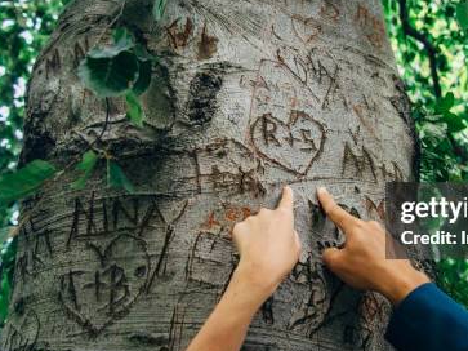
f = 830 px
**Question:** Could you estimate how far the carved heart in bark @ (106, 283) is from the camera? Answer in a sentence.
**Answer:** I'd say 118.4 cm.

